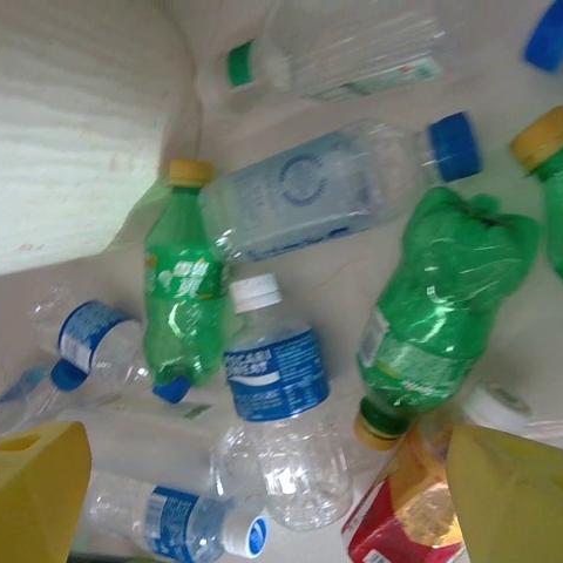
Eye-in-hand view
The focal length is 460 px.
- Which sideways nudge to the blue-labelled bottle located at (277,393) is the risky one with the crushed green bottle located at (441,293) nearby, left or right from the camera's view?
= right
- Sweeping sideways from the photo's centre, which direction gets you to the crushed green bottle located at (441,293) before you hit the edge, left or right?
= right
- Sweeping across the picture rightward, which of the blue-labelled bottle located at (277,393) or the yellow-capped green bottle located at (183,299) gets touched last?
= the blue-labelled bottle
- To keep the yellow-capped green bottle located at (183,299) from colliding with the blue-capped bottle located at (330,194), which sideways direction in the image should it not be moved, right or left?
= right
